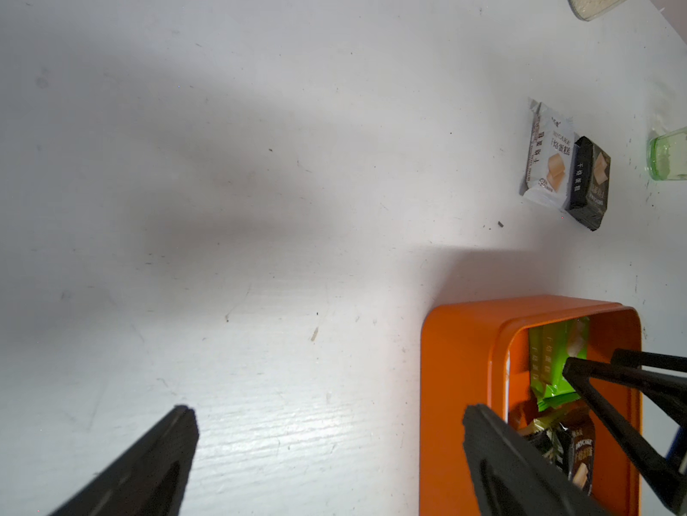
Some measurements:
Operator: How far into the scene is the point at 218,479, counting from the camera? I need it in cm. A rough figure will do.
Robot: 15 centimeters
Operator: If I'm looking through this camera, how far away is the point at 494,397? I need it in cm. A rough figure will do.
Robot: 16 centimeters
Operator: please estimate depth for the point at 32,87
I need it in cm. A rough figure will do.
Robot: 11 centimeters
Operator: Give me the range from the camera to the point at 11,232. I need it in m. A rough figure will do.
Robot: 0.11 meters
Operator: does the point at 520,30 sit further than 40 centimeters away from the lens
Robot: no
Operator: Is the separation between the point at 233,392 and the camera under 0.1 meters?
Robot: no
